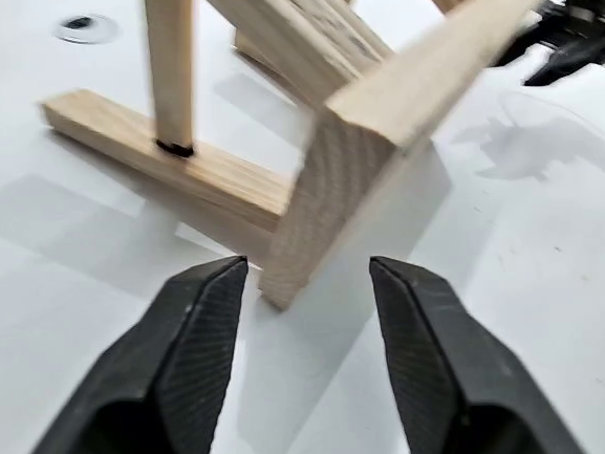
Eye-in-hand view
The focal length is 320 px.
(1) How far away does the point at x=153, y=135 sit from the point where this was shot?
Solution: 22.9 cm
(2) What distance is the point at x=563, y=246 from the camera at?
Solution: 26.2 cm
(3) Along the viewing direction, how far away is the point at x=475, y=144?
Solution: 32.9 cm
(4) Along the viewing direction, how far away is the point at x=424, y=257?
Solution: 23.2 cm
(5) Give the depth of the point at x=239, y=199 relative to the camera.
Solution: 20.6 cm
